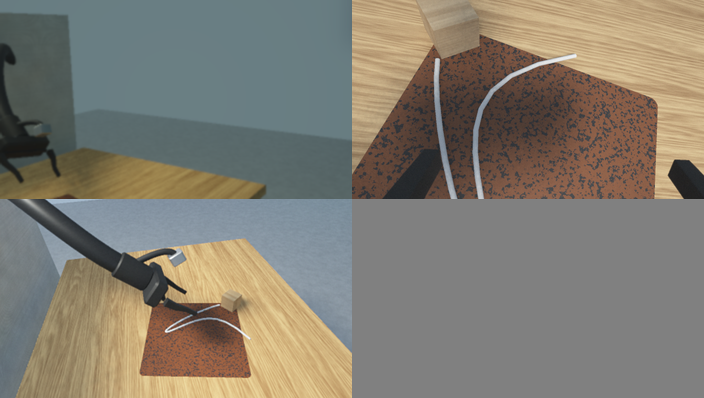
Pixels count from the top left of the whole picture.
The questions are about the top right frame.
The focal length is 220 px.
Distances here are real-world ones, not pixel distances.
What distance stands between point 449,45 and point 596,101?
0.524 ft

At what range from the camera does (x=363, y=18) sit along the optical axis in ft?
0.76

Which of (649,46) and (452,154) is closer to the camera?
(452,154)

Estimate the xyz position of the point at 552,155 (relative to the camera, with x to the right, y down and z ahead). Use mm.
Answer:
(23, 52, 207)

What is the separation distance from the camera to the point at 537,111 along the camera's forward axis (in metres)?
0.22

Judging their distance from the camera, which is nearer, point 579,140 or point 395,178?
point 395,178

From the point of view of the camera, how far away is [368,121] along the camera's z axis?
19.2cm

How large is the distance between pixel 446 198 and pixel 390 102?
0.10m

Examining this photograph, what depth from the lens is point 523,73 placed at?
23.9cm

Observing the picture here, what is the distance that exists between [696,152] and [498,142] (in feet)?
0.70

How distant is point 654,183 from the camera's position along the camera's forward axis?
213mm

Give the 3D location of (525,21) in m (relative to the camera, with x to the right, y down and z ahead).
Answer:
(-0.003, -0.092, 0.270)

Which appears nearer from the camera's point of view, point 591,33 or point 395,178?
point 395,178

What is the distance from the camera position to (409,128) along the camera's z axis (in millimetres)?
195

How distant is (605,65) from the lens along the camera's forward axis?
0.26m

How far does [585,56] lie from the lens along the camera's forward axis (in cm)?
26.4

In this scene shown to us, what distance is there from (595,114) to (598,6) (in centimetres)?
16.1
